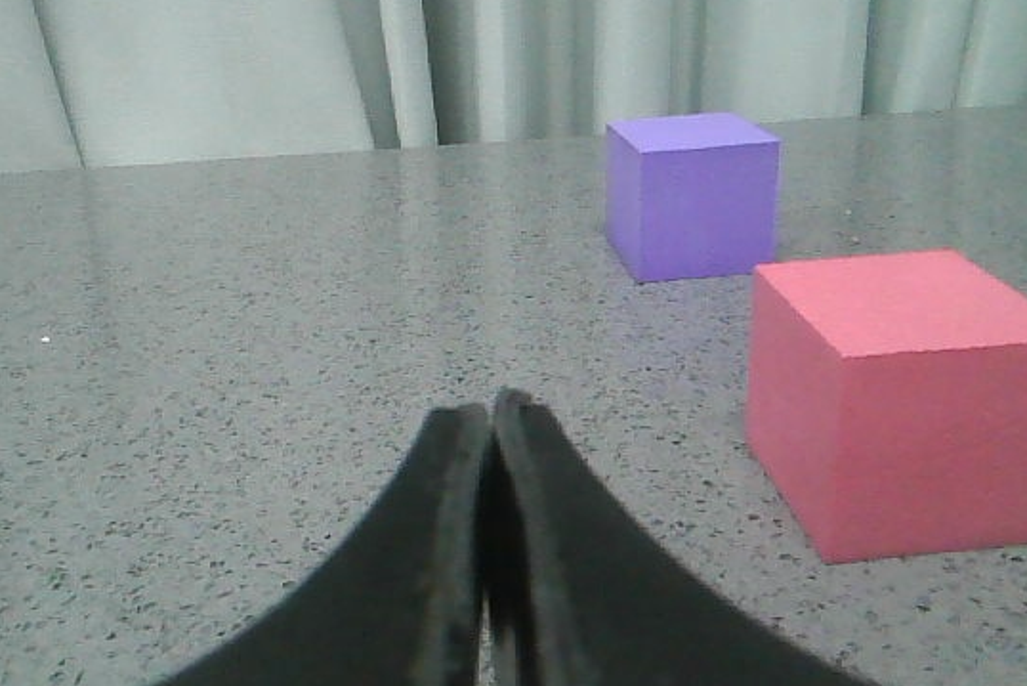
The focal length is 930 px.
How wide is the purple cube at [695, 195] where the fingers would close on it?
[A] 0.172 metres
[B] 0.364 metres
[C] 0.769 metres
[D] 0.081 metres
[D] 0.081 metres
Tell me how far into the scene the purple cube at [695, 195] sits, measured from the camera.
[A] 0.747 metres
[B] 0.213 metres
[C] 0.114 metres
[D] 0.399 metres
[D] 0.399 metres
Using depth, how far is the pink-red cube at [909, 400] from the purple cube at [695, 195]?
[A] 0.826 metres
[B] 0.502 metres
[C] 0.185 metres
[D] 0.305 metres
[C] 0.185 metres
